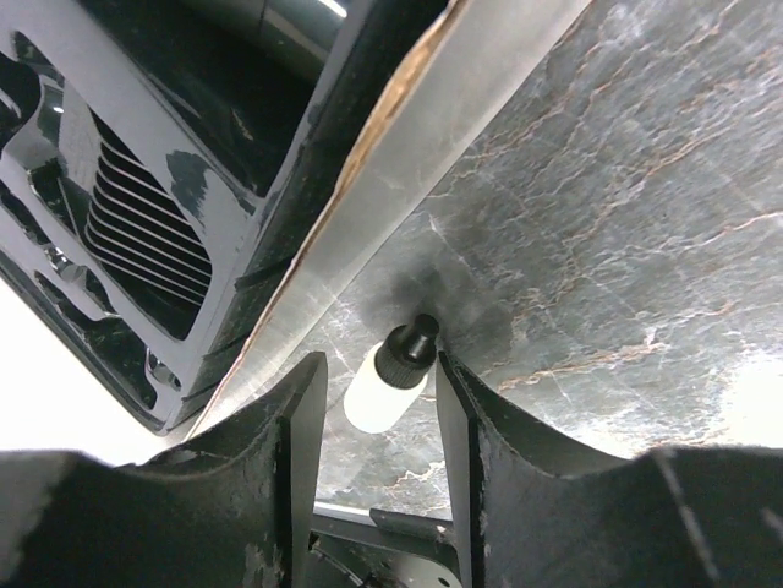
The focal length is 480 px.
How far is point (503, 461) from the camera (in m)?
0.069
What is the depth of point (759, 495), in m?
0.032
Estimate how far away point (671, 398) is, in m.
0.113
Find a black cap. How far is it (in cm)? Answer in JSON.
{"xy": [406, 355], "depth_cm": 13.8}
